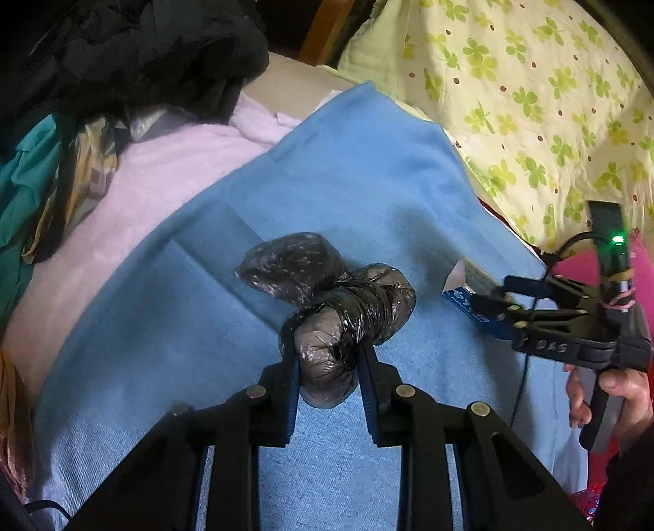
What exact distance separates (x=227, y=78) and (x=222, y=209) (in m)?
0.250

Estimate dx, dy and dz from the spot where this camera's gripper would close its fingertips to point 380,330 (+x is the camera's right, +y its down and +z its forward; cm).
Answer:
(3.0, -0.7, 0.3)

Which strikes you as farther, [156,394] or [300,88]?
[300,88]

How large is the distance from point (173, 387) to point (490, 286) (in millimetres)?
283

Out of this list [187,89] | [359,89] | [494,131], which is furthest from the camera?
[494,131]

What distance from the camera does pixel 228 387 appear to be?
133 mm

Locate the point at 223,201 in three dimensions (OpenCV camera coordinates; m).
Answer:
(-0.094, -0.073, 0.207)

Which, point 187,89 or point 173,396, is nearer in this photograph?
point 173,396

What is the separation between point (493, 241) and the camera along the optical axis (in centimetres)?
38.1

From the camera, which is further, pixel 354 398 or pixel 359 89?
pixel 359 89

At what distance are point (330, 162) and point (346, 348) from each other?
0.855ft

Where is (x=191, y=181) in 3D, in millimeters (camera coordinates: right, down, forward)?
(-141, -104, 220)

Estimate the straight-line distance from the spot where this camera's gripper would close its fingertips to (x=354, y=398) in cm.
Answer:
5.4

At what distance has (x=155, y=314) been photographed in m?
0.136

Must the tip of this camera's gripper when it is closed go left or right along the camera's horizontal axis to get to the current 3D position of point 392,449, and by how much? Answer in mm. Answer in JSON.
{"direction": "right", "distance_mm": 47}

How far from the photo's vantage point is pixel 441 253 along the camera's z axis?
0.936 ft

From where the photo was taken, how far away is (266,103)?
0.347m

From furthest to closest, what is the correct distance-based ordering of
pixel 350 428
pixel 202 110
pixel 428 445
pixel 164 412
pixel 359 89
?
pixel 359 89, pixel 202 110, pixel 350 428, pixel 164 412, pixel 428 445

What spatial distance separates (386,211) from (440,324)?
14.5 centimetres

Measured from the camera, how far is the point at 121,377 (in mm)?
107

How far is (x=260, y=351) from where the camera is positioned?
0.152m

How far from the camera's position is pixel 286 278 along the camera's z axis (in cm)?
15.4

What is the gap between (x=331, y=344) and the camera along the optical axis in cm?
10.6

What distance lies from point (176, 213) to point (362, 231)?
0.178m

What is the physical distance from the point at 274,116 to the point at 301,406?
40.4 centimetres

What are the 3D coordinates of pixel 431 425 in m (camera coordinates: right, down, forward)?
(0.030, 0.041, 0.058)

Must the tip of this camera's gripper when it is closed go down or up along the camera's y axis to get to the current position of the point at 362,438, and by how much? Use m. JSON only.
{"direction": "down", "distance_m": 0.070}
